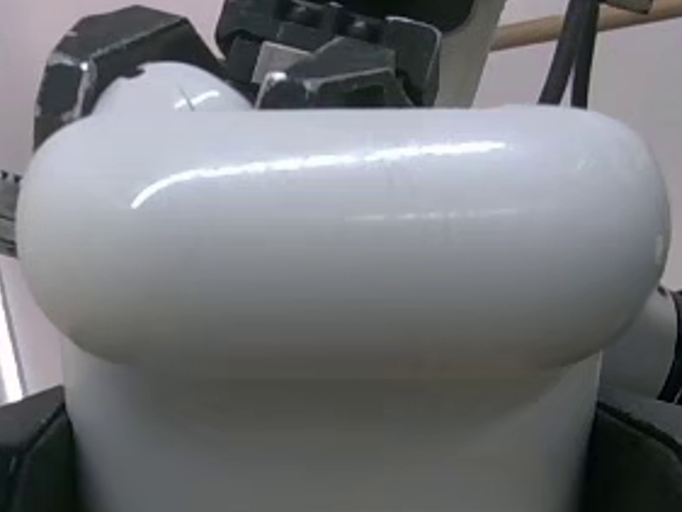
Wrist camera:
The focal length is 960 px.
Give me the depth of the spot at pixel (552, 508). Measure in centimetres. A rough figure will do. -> The distance between the camera and the spot at pixel (552, 508) comes out to 9 centimetres.
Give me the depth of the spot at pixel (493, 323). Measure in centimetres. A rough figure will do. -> The distance between the camera and the spot at pixel (493, 323) comes out to 7 centimetres.
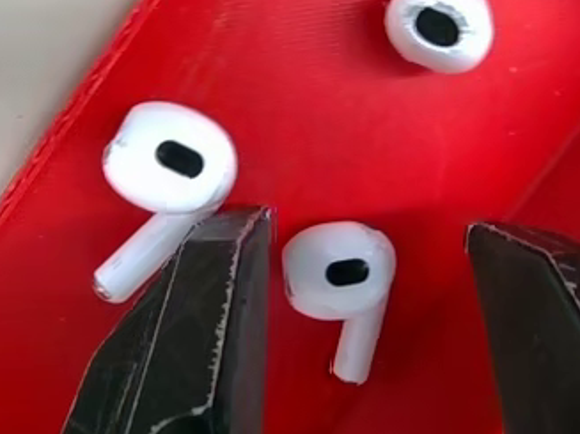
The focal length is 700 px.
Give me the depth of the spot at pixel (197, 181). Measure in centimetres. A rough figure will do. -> The distance between the camera and the spot at pixel (197, 181) comes out to 9 centimetres.
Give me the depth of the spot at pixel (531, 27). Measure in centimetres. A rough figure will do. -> The distance between the camera and the spot at pixel (531, 27) comes out to 11 centimetres.
